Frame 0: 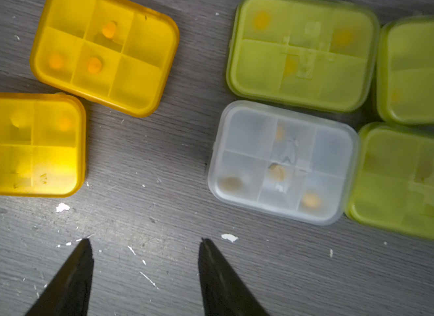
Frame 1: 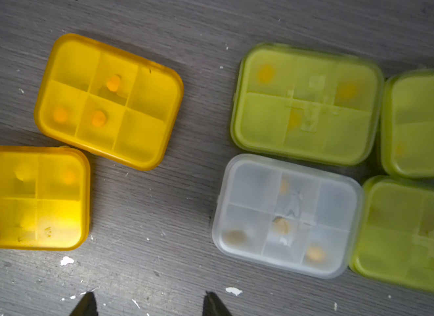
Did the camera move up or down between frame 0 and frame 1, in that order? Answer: Up.
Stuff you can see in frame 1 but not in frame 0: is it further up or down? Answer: Up.
